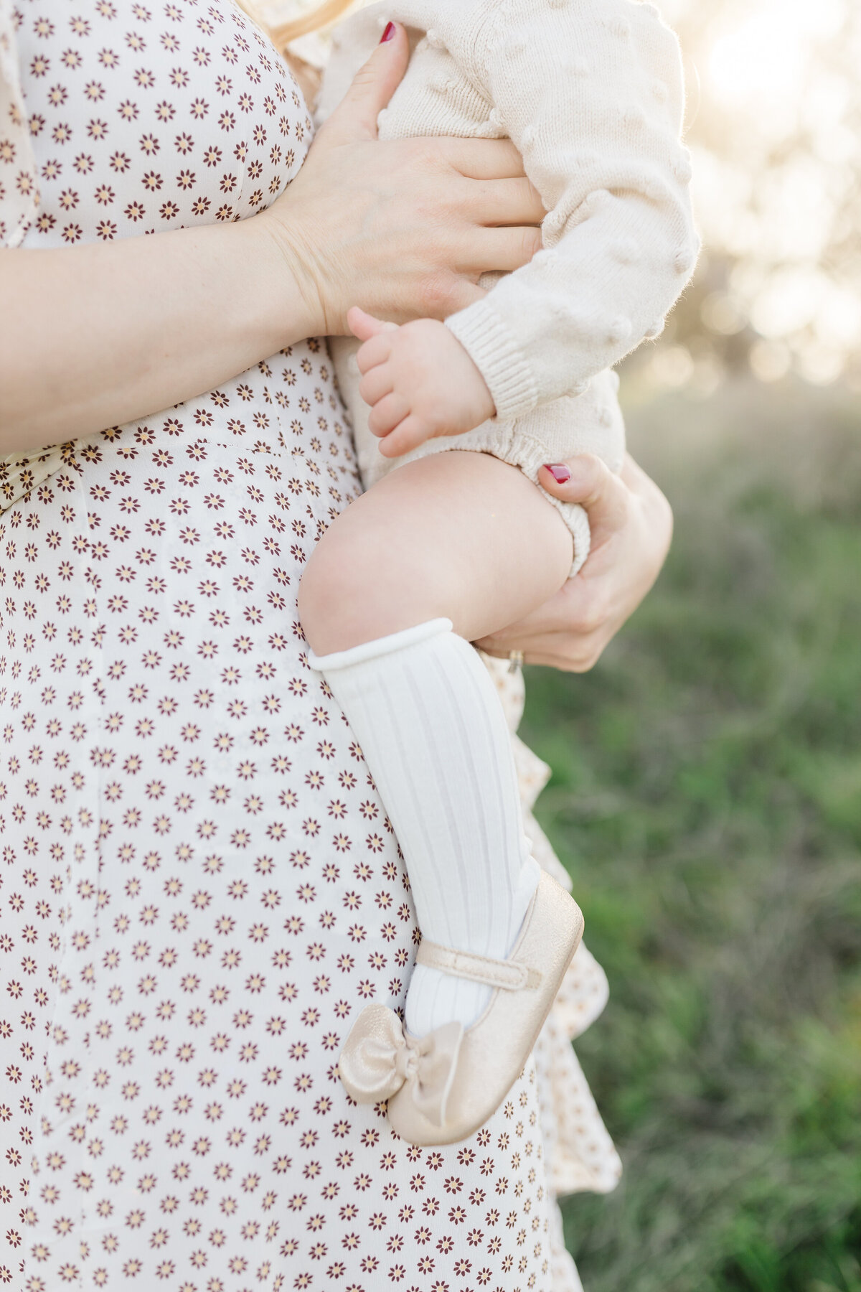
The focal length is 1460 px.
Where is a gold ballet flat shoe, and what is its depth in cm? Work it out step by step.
Position in the image: (455, 1052)
Opposite edges: (390, 1122), (578, 907)
Size in the image = sqrt((578 - 390)**2 + (1122 - 907)**2) = 286 px
Real size ~ 11.4 cm
Distance from the camera = focal length * real size / size in the image = 1460 * 11.4 / 286 = 58.2 cm
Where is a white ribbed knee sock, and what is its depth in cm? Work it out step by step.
Position in the image: (440, 797)
Opposite edges: (405, 631), (483, 1007)
Size in the image = sqrt((483 - 405)**2 + (1007 - 631)**2) = 384 px
Real size ~ 15.8 cm
Distance from the camera = focal length * real size / size in the image = 1460 * 15.8 / 384 = 60.1 cm
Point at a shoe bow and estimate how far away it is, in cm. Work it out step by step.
Position in the image: (399, 1061)
Opposite edges: (344, 1046), (453, 1077)
Size in the image = sqrt((453 - 344)**2 + (1077 - 1046)**2) = 113 px
Real size ~ 4.5 cm
Distance from the camera = focal length * real size / size in the image = 1460 * 4.5 / 113 = 58.1 cm
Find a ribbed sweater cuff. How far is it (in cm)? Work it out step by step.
Position in the image: (496, 358)
Opposite edges: (466, 308), (527, 413)
Size in the image = sqrt((527 - 466)**2 + (413 - 308)**2) = 121 px
Real size ~ 5.1 cm
Distance from the camera = focal length * real size / size in the image = 1460 * 5.1 / 121 = 61.5 cm
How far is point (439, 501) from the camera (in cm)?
63.5
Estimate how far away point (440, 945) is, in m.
0.604
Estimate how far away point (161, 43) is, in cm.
59.0
